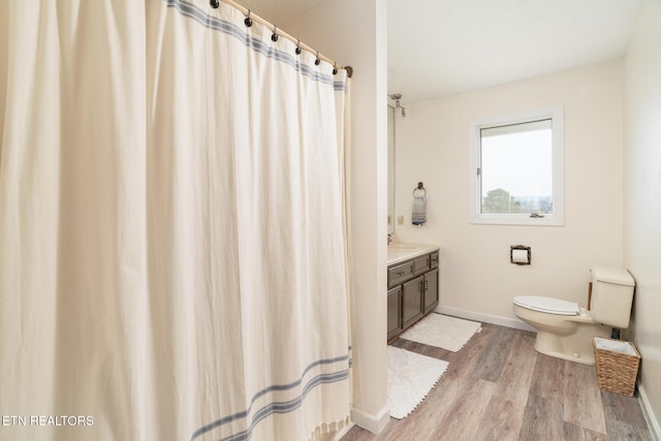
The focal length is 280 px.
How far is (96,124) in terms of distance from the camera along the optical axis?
718mm

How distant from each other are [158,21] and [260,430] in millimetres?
1471

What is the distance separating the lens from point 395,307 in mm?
2404

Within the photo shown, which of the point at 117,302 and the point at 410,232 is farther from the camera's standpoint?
the point at 410,232

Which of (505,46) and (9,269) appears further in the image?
(505,46)

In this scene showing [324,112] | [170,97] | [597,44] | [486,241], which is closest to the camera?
[170,97]

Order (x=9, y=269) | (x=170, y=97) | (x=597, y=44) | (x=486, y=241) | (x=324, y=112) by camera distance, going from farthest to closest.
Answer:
(x=486, y=241), (x=597, y=44), (x=324, y=112), (x=170, y=97), (x=9, y=269)

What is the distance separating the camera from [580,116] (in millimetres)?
2545

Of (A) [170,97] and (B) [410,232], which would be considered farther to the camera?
(B) [410,232]

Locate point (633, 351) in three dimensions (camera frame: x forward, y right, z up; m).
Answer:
(1.90, 2.05, -0.89)

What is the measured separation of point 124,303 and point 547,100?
3516 millimetres

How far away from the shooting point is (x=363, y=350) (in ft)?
5.21

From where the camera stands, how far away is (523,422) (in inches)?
63.8

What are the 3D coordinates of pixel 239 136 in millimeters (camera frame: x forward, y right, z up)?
(1012, -328, 300)

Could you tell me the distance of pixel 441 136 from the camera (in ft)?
10.6

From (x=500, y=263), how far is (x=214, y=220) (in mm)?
2995

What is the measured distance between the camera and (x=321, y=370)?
1368 mm

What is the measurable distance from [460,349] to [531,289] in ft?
3.36

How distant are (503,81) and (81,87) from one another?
334 cm

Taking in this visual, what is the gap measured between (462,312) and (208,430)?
296 centimetres

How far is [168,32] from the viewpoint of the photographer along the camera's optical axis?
854mm

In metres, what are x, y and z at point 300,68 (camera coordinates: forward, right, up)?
(1.29, -0.14, 0.69)

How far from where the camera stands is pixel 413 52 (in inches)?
90.5
